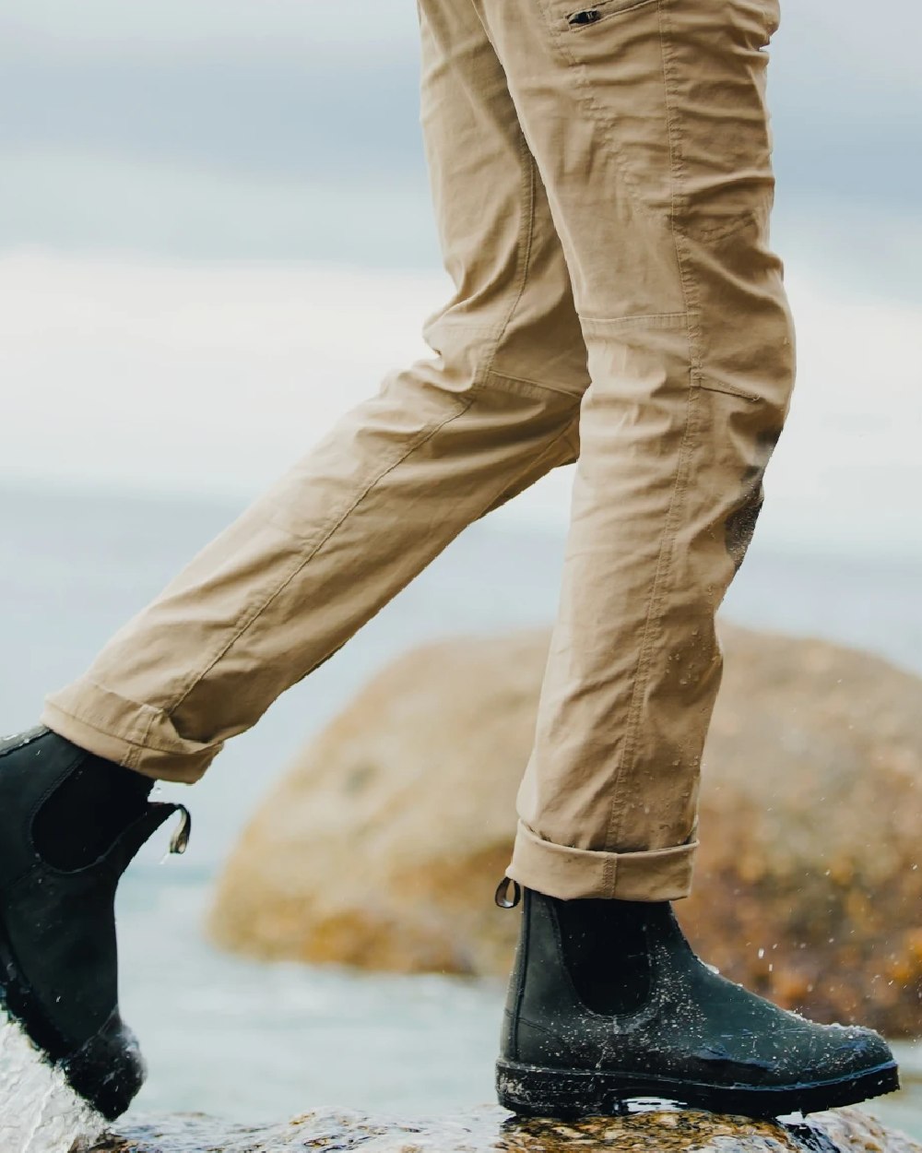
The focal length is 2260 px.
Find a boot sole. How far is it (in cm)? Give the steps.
Pixel: (691, 1094)
Edge pixels: (497, 1091), (898, 1087)
Size in the image = √((898 − 497)² + (1091 − 1087)²) = 401 px
Real size ≈ 29.6 cm
Distance = focal length × real size / size in the image = 2260 × 29.6 / 401 = 166.8 cm
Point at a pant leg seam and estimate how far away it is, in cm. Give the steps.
Pixel: (313, 552)
Edge pixels: (162, 713), (471, 390)
Size in the image = √((471 − 162)² + (713 − 390)²) = 447 px
Real size ≈ 33.2 cm
Distance = focal length × real size / size in the image = 2260 × 33.2 / 447 = 167.9 cm
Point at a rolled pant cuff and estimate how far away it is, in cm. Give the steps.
Pixel: (602, 870)
Edge pixels: (510, 865), (690, 876)
Size in the image = √((690 − 510)² + (876 − 865)²) = 180 px
Real size ≈ 13.0 cm
Distance = focal length × real size / size in the image = 2260 × 13.0 / 180 = 163.2 cm
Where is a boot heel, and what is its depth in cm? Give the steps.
Pixel: (553, 1092)
Edge pixels: (497, 1083), (625, 1106)
Size in the image = √((625 − 497)² + (1106 − 1083)²) = 130 px
Real size ≈ 9.7 cm
Distance = focal length × real size / size in the image = 2260 × 9.7 / 130 = 168.6 cm
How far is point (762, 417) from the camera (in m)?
1.60
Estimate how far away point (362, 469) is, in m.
1.71
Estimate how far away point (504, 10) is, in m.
1.56
